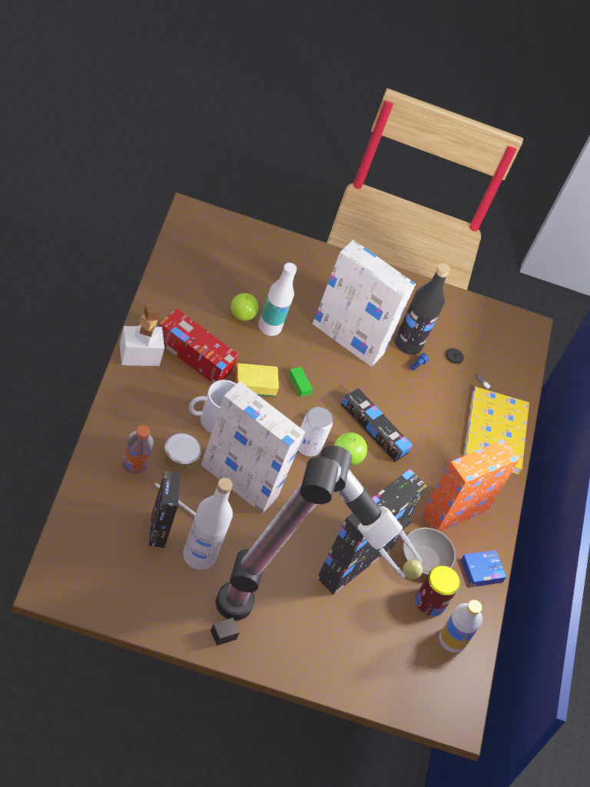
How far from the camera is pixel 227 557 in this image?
358.9 cm

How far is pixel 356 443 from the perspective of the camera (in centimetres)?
376.3

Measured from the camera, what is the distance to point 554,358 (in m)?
5.290

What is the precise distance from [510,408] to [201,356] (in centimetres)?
79.3

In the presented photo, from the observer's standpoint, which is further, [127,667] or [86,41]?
[86,41]

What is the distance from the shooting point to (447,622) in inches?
139.69

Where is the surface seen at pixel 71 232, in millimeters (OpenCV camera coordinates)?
(-719, -517, 5130)

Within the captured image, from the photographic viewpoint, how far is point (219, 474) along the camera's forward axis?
3.691 metres

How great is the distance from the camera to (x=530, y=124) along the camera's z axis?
19.478 ft

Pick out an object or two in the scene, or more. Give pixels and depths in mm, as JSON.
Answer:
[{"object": "can", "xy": [315, 430], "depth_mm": 3710}, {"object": "book", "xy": [496, 423], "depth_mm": 3959}]

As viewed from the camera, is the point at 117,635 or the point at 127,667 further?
the point at 127,667

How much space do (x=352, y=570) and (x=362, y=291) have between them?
2.317ft

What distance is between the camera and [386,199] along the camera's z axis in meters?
4.889

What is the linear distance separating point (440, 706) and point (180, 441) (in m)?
0.844

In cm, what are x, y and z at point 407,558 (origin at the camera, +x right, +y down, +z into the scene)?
(25.7, 37.7, 365.2)

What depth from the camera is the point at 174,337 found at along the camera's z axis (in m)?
3.839

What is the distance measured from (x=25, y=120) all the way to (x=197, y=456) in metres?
2.103
